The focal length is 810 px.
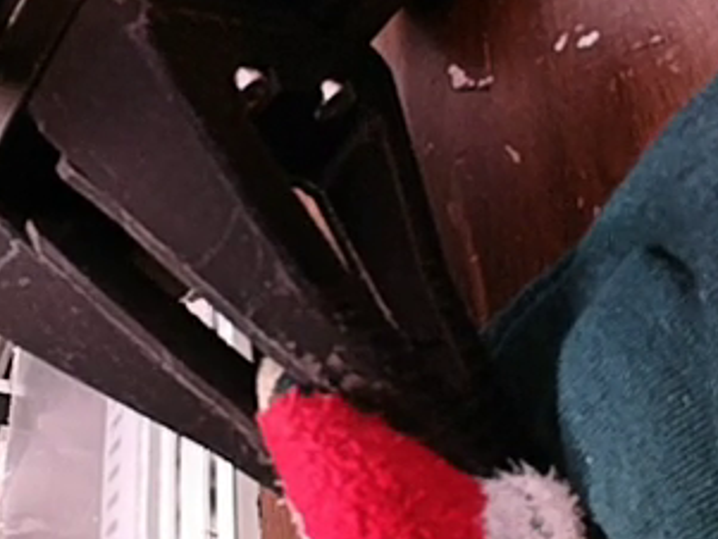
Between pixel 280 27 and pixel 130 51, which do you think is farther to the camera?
pixel 280 27

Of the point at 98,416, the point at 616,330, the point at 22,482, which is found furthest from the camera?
the point at 22,482

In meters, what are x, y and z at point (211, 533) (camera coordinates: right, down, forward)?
(-0.041, 0.071, 0.211)

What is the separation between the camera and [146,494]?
0.831 ft

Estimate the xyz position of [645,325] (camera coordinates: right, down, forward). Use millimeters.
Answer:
(31, 6, 83)

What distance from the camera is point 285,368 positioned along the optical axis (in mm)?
97

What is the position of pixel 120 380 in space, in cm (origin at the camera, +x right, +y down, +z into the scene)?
(-3.3, 1.5, 10.8)

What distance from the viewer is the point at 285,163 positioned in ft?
0.419

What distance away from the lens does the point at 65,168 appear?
0.097 m

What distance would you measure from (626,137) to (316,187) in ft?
0.165

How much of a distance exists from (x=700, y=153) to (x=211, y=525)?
170mm

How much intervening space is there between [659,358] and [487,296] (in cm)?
5.2

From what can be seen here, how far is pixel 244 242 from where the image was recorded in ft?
0.303

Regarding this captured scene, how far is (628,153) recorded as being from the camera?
0.110 metres

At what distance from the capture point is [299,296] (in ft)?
0.304

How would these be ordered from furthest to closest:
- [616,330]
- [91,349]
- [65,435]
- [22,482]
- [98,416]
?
[22,482]
[65,435]
[98,416]
[91,349]
[616,330]

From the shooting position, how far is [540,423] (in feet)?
0.319

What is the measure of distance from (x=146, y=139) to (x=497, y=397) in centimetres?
5.4

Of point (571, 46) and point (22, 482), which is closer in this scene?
point (571, 46)

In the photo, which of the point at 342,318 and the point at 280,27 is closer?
the point at 342,318

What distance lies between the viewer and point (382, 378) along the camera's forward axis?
9.3 centimetres

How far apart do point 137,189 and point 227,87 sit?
17mm

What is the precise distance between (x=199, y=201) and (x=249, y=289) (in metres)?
0.012
